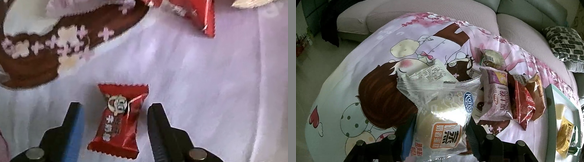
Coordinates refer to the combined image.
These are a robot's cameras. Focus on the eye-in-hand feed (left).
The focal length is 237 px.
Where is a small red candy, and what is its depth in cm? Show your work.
Location: (117, 122)
Edge pixels: (112, 156), (124, 84)
Apparent size = √((124 − 112)² + (156 − 84)²) = 73 px
Actual size ≈ 4.0 cm
Depth = focal length × actual size ÷ apparent size = 237 × 4.0 ÷ 73 = 13.0 cm
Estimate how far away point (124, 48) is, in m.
0.152
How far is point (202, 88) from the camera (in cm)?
12.7
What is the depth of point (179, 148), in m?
0.080
